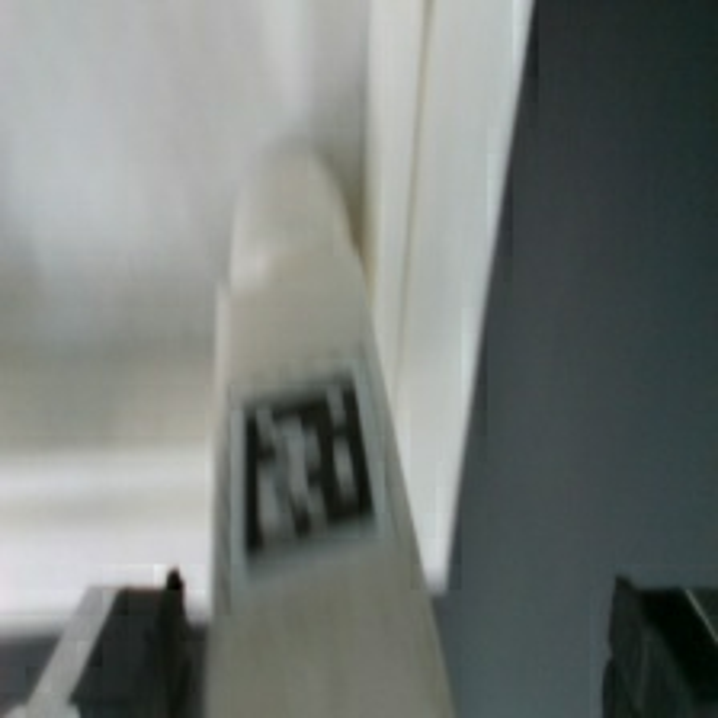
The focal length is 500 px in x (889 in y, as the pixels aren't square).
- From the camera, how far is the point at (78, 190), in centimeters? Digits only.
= 13.1
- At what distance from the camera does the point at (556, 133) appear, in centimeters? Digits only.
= 14.9
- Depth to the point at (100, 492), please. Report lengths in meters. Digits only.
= 0.131
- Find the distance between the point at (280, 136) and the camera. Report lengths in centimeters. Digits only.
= 13.4
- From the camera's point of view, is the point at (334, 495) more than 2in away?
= yes
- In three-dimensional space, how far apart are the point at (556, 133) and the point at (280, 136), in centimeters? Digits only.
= 8.0
